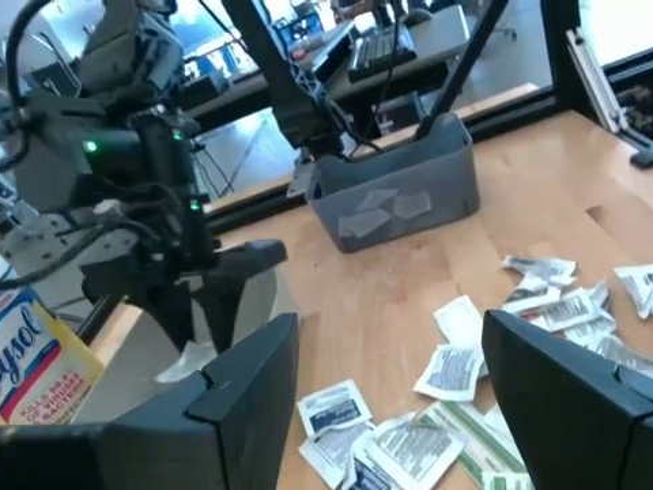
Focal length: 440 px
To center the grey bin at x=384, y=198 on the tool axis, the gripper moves 30 mm right and 58 mm down.
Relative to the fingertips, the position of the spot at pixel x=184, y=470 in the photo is lower.
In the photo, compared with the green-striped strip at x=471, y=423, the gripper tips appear higher.
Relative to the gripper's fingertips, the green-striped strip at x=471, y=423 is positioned 70 mm right, 147 mm down and 132 mm forward.
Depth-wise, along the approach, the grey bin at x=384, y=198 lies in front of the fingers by 381 mm.
